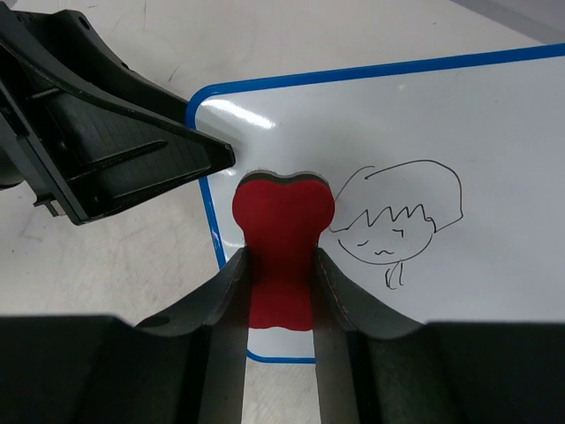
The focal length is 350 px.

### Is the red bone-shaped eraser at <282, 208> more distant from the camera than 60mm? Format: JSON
{"estimate": true}

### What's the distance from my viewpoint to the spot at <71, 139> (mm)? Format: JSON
{"estimate_mm": 169}

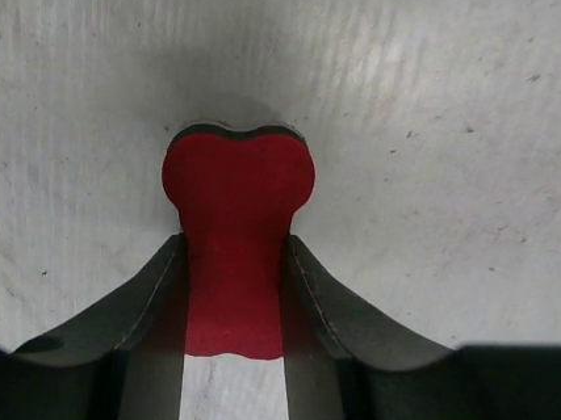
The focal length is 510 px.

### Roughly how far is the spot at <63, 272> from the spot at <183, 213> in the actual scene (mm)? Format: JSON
{"estimate_mm": 72}

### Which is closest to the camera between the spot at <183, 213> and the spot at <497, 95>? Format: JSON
{"estimate": "spot at <183, 213>"}

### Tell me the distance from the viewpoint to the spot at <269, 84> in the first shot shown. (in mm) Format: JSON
{"estimate_mm": 183}

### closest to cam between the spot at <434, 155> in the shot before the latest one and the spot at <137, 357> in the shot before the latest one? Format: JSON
{"estimate": "spot at <137, 357> in the shot before the latest one"}

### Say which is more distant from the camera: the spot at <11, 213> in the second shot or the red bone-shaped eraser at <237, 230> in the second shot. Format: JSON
{"estimate": "spot at <11, 213> in the second shot"}

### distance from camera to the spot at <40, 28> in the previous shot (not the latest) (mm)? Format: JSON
{"estimate_mm": 186}

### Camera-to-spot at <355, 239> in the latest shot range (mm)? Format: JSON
{"estimate_mm": 182}

